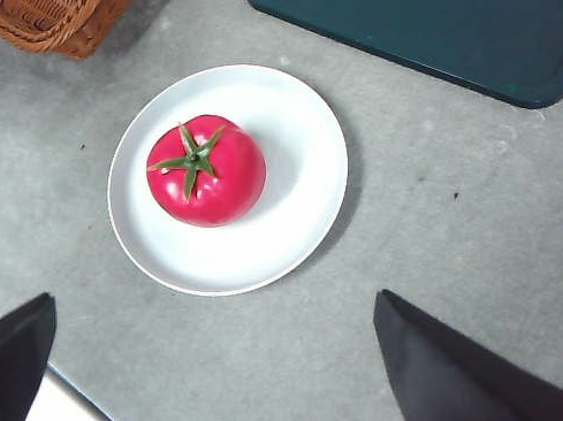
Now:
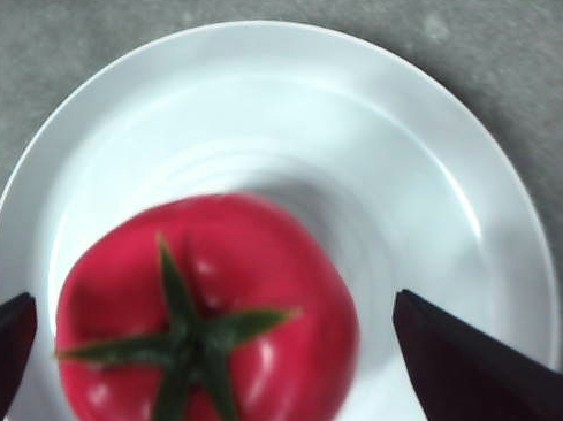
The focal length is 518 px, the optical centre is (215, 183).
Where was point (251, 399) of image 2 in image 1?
[224, 164]
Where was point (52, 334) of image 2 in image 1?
[141, 223]
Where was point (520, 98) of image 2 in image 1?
[322, 77]
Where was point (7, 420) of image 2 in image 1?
[127, 253]
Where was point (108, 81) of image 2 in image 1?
[153, 108]
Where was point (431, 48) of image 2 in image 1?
[284, 68]
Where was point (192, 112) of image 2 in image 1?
[191, 115]
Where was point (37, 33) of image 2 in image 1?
[116, 105]
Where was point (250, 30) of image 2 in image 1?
[209, 74]
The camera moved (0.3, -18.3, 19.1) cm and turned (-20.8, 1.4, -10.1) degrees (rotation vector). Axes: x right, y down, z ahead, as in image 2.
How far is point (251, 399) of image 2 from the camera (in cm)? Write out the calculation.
Match in image 1: (224, 164)
Lens distortion: small
Without the rotation = (224, 164) rotated by (20.8, -1.4, 10.1) degrees = (233, -34)
Disparity in y = -34 − 399 = -433 px
Pixels from centre = -34 − 183 = -217 px
Depth = (focal length × move down − pixels from centre × move ahead) ÷ disparity = (518 × (-18.3) − (-217) × 19.1) ÷ (-433) = (-9479.4 − (-4144.7)) ÷ (-433) = -5334.7 ÷ (-433) = 12.3 cm
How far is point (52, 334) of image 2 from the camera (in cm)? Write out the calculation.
Match in image 1: (141, 223)
Lens distortion: small
Without the rotation = (141, 223) rotated by (20.8, -1.4, 10.1) degrees = (135, 16)
Disparity in y = 16 − 334 = -318 px
Pixels from centre = 16 − 183 = -167 px
Depth = (focal length × move down − pixels from centre × move ahead) ÷ disparity = (518 × (-18.3) − (-167) × 19.1) ÷ (-318) = (-9479.4 − (-3189.7)) ÷ (-318) = -6289.7 ÷ (-318) = 19.8 cm
